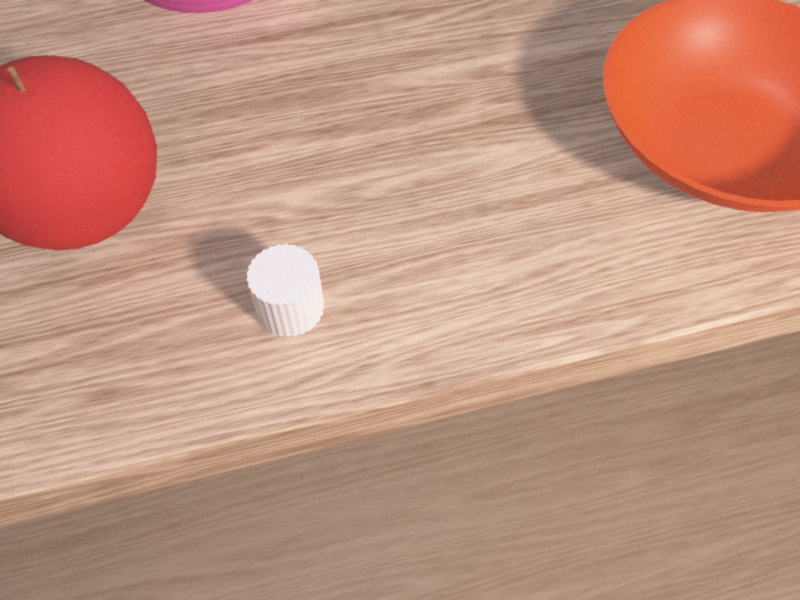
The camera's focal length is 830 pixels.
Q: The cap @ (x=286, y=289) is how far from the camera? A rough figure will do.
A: 32 cm
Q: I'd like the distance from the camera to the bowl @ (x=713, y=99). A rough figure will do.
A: 39 cm
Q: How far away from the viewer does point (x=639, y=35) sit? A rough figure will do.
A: 38 cm
